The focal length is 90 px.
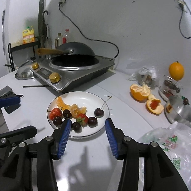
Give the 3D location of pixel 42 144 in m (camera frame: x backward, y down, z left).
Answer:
(-0.065, 0.043, 0.045)

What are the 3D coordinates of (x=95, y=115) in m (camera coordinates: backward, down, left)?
(-0.279, 0.059, -0.002)

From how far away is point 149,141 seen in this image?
7.27 inches

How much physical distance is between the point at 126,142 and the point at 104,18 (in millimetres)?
725

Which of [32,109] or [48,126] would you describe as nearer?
[48,126]

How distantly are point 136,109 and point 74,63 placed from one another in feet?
1.10

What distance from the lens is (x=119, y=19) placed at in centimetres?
46.3

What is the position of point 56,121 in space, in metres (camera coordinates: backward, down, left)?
(-0.224, 0.067, 0.099)

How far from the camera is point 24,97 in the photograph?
32.8cm

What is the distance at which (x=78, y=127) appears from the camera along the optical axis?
227 mm

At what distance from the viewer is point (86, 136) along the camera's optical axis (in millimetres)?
204

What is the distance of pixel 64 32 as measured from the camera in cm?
71.0

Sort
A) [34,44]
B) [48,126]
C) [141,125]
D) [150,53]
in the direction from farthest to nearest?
[34,44]
[150,53]
[141,125]
[48,126]

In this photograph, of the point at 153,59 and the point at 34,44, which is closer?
the point at 153,59

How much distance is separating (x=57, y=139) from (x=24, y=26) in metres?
1.28

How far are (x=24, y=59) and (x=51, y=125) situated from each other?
117.1cm

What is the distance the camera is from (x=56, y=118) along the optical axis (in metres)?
0.23

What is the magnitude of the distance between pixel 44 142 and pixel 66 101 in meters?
0.26

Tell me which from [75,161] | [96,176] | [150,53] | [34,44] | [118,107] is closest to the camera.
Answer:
[96,176]

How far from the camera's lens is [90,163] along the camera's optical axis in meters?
0.18

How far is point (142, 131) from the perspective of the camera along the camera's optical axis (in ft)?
0.87

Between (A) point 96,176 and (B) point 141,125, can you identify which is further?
(B) point 141,125

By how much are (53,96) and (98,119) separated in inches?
8.15
